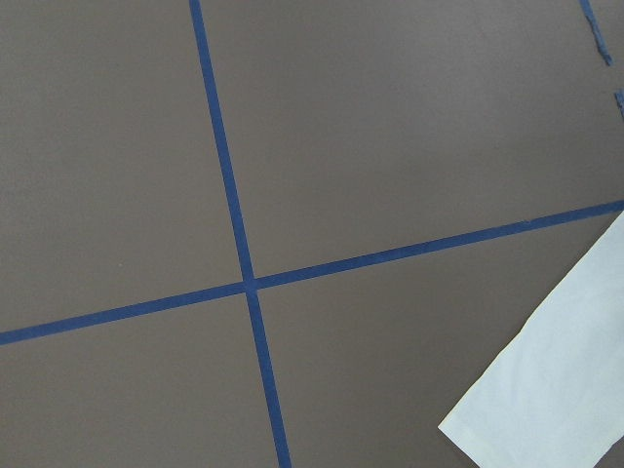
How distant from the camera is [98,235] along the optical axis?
1.305 ft

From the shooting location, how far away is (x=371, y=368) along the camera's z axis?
39.3 centimetres

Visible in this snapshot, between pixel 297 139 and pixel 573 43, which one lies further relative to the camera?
pixel 573 43

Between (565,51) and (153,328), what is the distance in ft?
1.586

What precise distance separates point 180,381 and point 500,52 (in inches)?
17.22

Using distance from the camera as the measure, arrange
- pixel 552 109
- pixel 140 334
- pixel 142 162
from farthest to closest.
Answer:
pixel 552 109
pixel 142 162
pixel 140 334

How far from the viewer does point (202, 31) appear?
1.438 ft

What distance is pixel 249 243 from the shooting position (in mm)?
405

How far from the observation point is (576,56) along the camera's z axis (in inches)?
18.19

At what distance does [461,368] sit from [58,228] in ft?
1.228

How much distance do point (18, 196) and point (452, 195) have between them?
39.3 centimetres

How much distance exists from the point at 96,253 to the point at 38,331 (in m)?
0.079

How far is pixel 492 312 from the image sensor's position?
1.342 ft

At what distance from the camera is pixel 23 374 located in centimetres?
37.3

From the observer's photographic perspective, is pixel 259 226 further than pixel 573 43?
No

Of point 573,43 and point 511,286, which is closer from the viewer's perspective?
point 511,286

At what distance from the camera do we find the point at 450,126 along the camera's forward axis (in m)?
0.438

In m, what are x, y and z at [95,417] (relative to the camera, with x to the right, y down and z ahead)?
(-0.178, 0.150, 0.371)

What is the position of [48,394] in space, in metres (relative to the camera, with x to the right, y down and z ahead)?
(-0.217, 0.131, 0.372)

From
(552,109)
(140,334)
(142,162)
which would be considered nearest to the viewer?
(140,334)

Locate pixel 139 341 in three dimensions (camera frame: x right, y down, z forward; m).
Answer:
(-0.146, 0.090, 0.384)

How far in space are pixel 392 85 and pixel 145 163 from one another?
0.805 ft

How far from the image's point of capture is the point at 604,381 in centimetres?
40.4
